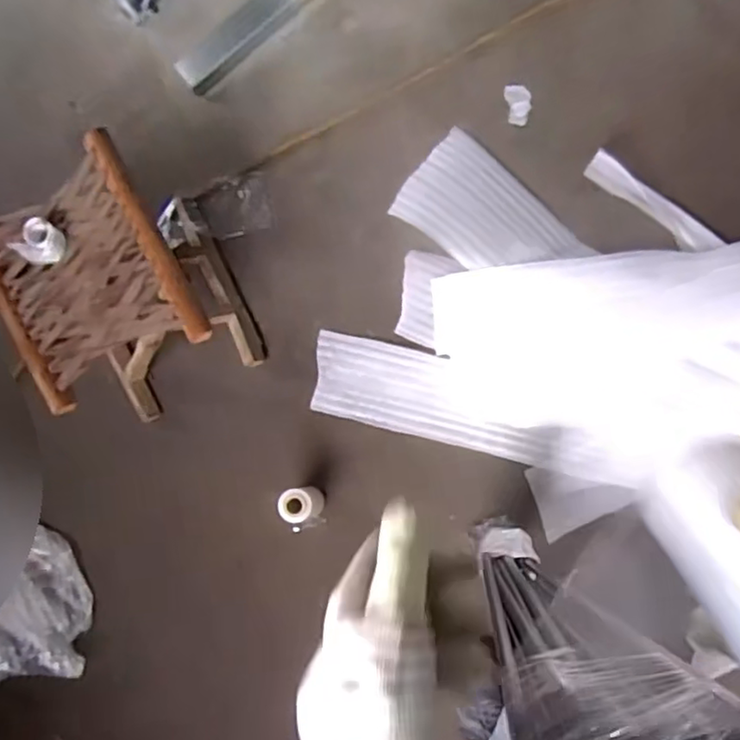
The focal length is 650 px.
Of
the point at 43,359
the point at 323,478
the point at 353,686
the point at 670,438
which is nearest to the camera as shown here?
the point at 353,686

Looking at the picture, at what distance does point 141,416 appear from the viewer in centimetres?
111.9

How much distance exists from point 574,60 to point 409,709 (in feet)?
3.528

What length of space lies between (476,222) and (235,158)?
1.389 ft

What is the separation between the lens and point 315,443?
1111 millimetres

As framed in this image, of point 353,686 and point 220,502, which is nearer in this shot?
point 353,686

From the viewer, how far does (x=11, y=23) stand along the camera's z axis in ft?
3.938

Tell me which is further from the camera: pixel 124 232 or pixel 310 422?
pixel 310 422

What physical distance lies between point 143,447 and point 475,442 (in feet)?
1.858

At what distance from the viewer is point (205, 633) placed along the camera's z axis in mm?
1159

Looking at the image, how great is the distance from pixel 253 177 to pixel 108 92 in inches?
11.07

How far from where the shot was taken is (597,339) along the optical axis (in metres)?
1.032

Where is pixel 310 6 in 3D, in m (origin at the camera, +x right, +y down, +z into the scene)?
(-0.091, -0.581, 1.159)

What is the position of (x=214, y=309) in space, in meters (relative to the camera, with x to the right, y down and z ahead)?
(-0.259, -0.095, 1.139)

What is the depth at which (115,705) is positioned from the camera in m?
1.131

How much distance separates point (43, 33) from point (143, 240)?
533 millimetres

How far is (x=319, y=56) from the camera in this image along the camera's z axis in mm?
1175

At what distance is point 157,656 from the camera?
116.5 cm

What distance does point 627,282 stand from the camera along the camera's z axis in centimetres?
103.5

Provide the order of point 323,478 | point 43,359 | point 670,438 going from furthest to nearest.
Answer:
point 323,478 > point 670,438 > point 43,359

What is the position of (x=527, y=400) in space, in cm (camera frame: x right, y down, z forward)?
(25.7, 5.2, 103.7)

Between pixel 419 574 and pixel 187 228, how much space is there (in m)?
0.986
